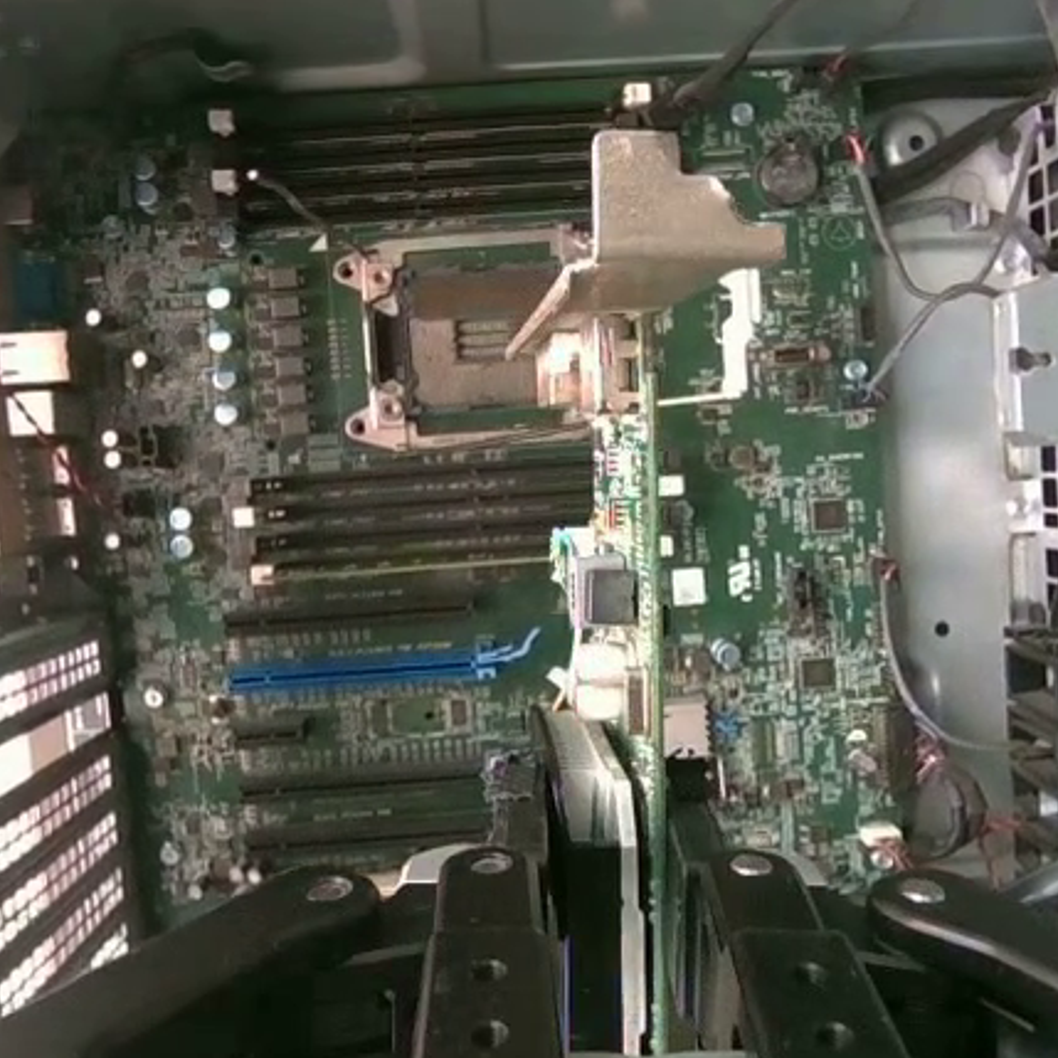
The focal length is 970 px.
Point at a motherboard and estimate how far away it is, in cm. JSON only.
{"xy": [383, 536], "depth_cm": 34.9}
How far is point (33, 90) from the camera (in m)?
0.322
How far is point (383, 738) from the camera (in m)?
0.356
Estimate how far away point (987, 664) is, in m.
0.376
